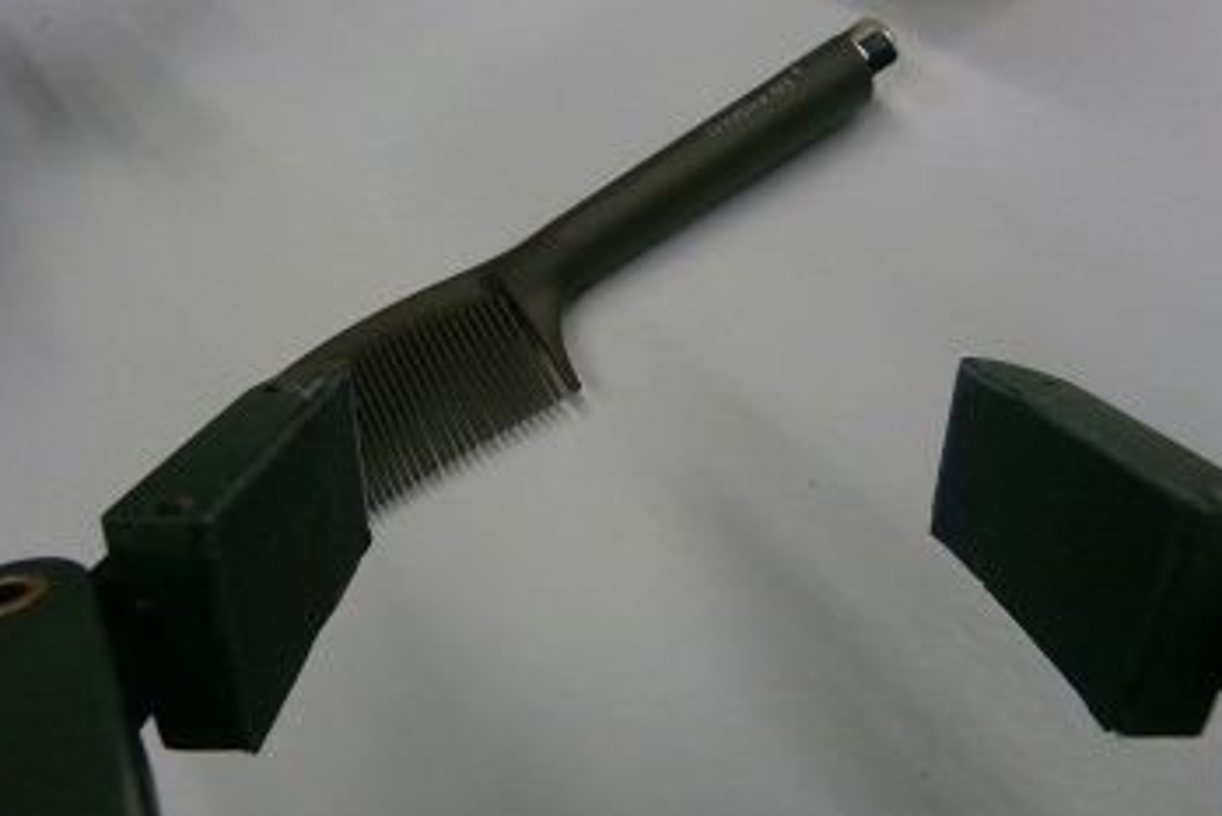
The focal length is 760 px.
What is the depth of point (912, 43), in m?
0.21
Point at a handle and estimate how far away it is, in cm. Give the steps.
Location: (803, 103)
Edges: (513, 293), (893, 43)
Apparent size = sqrt((893 - 513)^2 + (293 - 43)^2) = 455 px
Actual size: about 11.4 cm
Depth = focal length * actual size / apparent size = 760 * 11.4 / 455 = 19.0 cm
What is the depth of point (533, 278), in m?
0.19
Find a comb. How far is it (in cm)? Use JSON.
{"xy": [456, 358], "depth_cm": 19.1}
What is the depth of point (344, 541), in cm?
9.3
